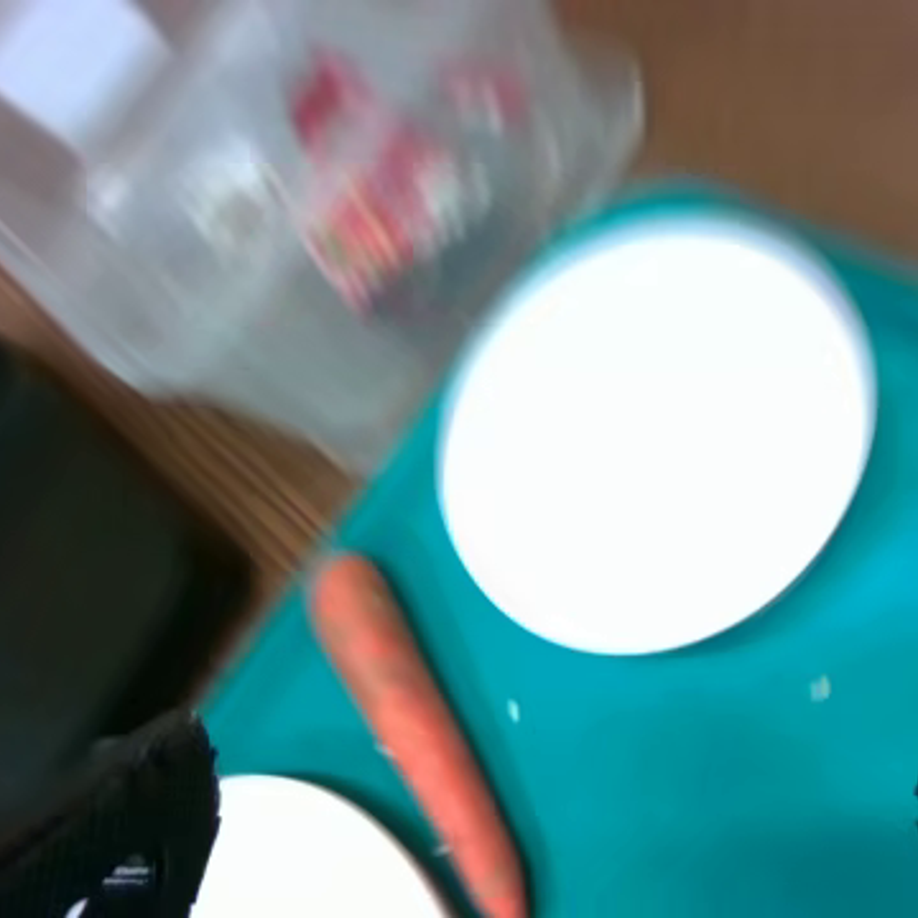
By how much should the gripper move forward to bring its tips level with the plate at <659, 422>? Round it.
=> Approximately 17 cm.
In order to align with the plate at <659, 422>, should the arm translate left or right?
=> Looks like right.
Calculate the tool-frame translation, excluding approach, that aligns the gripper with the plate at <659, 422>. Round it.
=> You'd move 3 cm to the right and 3 cm down.
